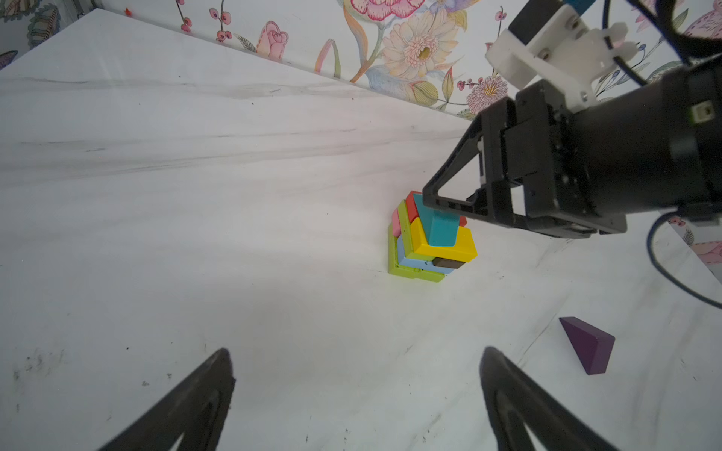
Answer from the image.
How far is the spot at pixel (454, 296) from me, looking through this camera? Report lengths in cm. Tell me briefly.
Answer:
Roughly 28.3 cm from the viewpoint.
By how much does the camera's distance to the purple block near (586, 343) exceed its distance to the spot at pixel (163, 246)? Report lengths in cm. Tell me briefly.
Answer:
I'd say 6.0 cm.
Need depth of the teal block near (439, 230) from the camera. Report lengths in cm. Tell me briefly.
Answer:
Close to 23.3 cm.
